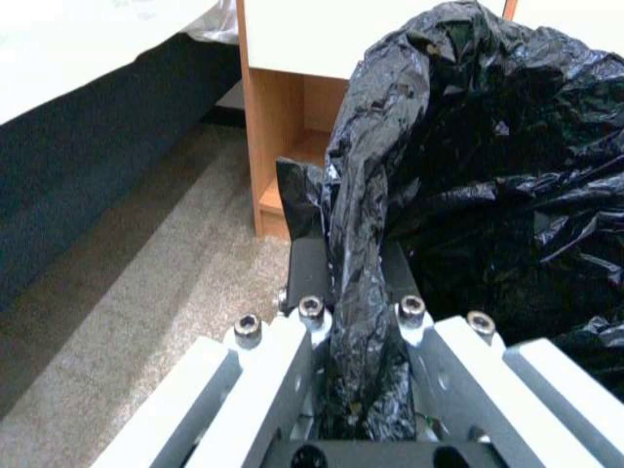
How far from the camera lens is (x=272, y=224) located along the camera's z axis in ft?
2.222

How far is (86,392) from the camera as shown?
472 millimetres

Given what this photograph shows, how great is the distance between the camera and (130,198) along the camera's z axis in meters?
0.777

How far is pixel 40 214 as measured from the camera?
1.136ft

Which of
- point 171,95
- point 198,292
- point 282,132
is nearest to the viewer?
point 171,95

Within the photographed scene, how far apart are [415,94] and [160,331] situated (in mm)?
545

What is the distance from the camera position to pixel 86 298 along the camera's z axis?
1.910 ft

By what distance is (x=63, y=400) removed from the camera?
0.465m

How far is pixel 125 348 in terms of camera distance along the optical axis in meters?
0.521

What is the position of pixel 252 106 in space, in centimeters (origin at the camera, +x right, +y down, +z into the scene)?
(-10.2, -16.7, 55.3)

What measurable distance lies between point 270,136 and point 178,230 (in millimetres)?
263

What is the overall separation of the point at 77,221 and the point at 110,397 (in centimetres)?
21.0

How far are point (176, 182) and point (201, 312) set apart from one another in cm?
36.0

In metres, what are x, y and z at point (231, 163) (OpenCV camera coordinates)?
(-0.220, -0.146, 0.881)

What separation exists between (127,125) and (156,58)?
3.76 inches

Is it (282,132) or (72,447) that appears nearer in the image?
(72,447)

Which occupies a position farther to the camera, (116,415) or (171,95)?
(171,95)

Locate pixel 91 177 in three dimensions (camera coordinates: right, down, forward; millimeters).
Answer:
(-280, -54, 402)

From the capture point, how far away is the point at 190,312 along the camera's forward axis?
0.567 m

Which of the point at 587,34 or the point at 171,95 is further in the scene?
the point at 171,95

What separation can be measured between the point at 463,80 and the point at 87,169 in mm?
431

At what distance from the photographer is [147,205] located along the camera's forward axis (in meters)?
0.762

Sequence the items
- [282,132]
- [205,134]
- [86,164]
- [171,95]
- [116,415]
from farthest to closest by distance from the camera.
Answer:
[205,134] → [282,132] → [171,95] → [116,415] → [86,164]
